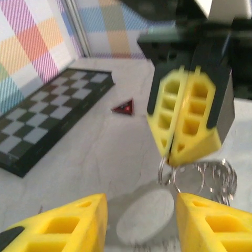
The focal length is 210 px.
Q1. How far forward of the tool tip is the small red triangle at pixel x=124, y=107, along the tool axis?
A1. Still 41.3 centimetres.

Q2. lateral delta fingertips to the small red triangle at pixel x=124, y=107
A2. 3.9 centimetres to the left to line up with the small red triangle at pixel x=124, y=107.

